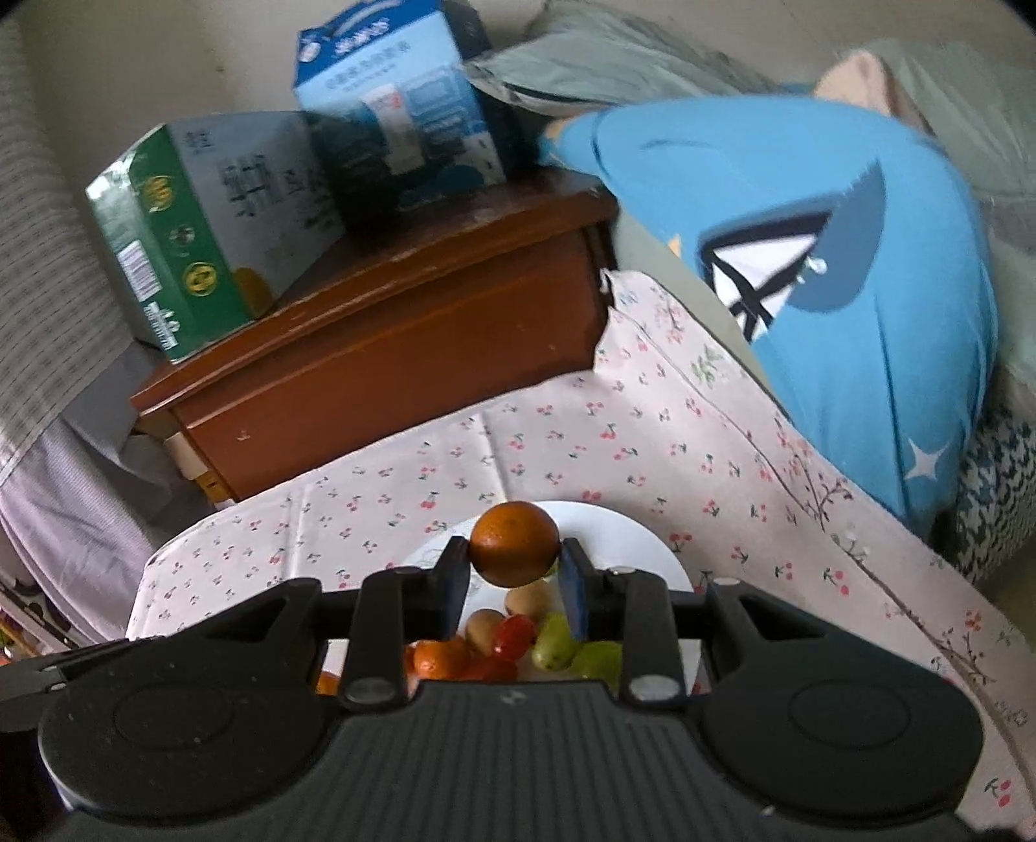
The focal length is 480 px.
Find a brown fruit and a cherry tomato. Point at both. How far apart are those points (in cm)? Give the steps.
Brown fruit: pixel (516, 539), depth: about 13.5 cm
Cherry tomato: pixel (516, 635), depth: about 23.5 cm
Gap in the image plane: about 7.4 cm
Depth gap = 23.5 - 13.5 = 10.0 cm
Distance = sqrt(gap in the image plane^2 + depth gap^2) = sqrt(7.4^2 + 10.0^2) = 12.4 cm
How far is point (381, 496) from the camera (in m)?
0.404
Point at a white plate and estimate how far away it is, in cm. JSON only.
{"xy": [613, 539], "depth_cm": 28.6}
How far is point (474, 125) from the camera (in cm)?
46.5
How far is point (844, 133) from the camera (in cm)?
11.5
